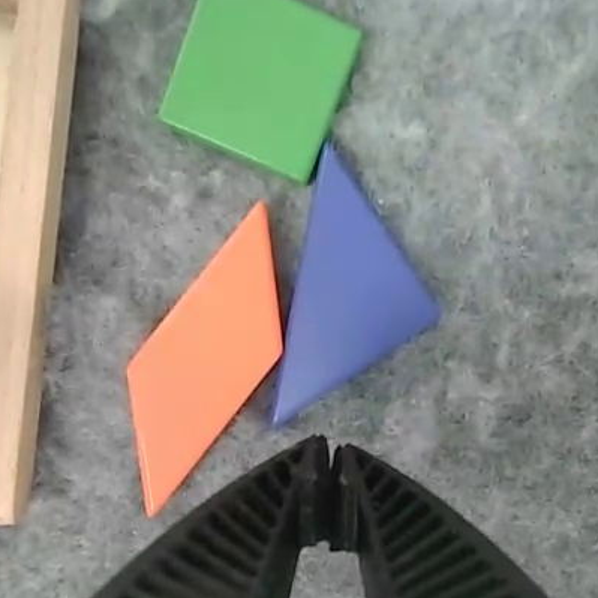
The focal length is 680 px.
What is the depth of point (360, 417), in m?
0.17
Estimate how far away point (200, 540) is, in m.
0.10
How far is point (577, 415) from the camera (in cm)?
17.3
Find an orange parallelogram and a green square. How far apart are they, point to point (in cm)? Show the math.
Orange parallelogram: pixel (206, 361), depth ≈ 15.7 cm
Green square: pixel (264, 63), depth ≈ 15.3 cm
Difference in the image plane ≈ 6.8 cm
Depth difference = 15.7 - 15.3 = 0.4 cm
Total distance = √(difference in the image plane² + depth difference²) = √(6.8² + 0.4²) = 6.8 cm
